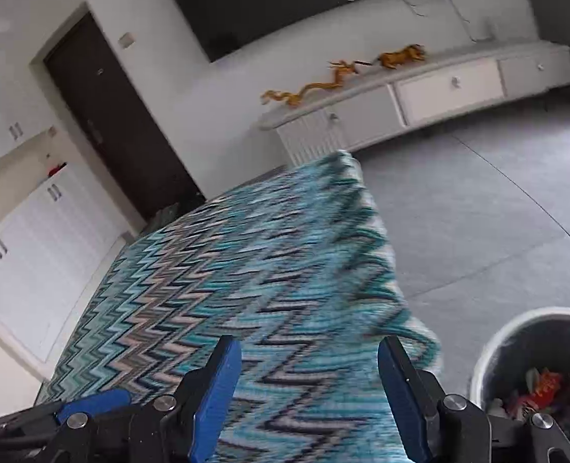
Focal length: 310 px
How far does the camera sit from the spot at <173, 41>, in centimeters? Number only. 142.2
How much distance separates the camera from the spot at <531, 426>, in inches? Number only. 2.0
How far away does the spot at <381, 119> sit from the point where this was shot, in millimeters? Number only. 1372
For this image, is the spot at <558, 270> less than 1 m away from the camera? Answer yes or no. Yes
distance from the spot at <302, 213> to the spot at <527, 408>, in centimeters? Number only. 46.8
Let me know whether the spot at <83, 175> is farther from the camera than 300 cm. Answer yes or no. No
